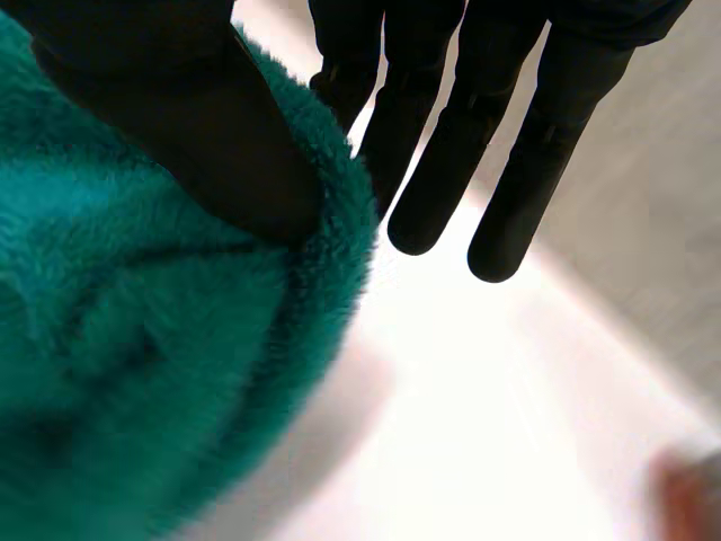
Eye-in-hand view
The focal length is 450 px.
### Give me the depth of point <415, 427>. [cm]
That's 25.5 cm.

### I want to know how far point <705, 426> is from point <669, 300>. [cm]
About 18.4 cm.

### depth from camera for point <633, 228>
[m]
Close to 0.620 m.

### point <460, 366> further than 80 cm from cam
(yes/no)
no

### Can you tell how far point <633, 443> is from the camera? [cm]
Roughly 37.7 cm from the viewpoint.

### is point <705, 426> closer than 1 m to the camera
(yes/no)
yes

